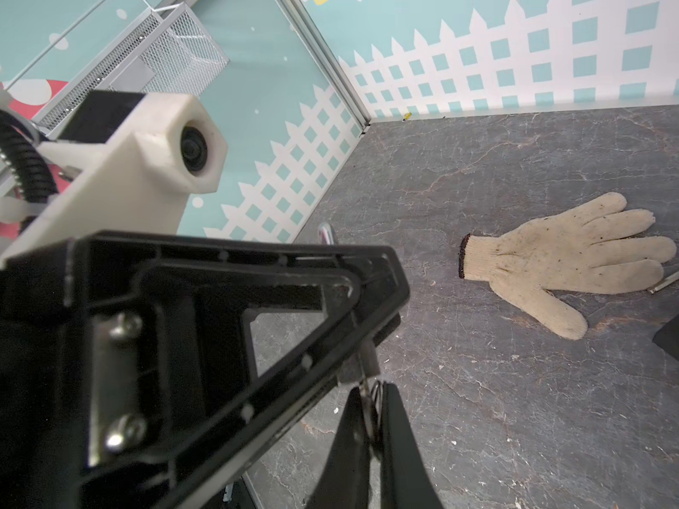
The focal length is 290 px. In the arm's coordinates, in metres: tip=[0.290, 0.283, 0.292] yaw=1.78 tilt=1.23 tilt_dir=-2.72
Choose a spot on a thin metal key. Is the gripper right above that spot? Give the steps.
Thin metal key: pixel (368, 407)
Going straight down, the gripper lands at: (371, 406)
Gap right in the image ≈ 0.006 m
Gap up in the image ≈ -0.003 m
Image right, in the arm's axes = (cos(yaw), sin(yaw)) = (cos(1.78), sin(1.78)) = (-0.208, 0.978)
Image up, in the arm's axes = (-sin(yaw), cos(yaw)) = (-0.978, -0.208)
Move = gap right × image right + gap up × image up = 0.006 × (-0.208, 0.978) + (-0.003) × (-0.978, -0.208) = (0.002, 0.006) m
New position = tip + move = (0.290, 0.283) + (0.002, 0.006) = (0.292, 0.289) m
Distance to move = √(0.002² + 0.006²) = 0.006 m
Lined up (within 0.02 m)? 0.006 < 0.02, so yes
